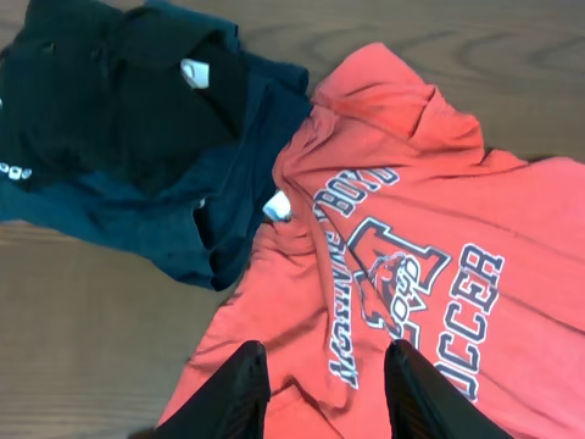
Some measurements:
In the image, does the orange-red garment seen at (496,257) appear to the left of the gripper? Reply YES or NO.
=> NO
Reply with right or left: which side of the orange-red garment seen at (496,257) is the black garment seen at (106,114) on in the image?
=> left
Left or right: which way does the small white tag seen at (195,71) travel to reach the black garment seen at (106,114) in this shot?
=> left
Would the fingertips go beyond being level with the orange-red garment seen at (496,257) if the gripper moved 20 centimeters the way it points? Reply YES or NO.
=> NO
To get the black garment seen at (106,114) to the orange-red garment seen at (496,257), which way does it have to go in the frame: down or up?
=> down
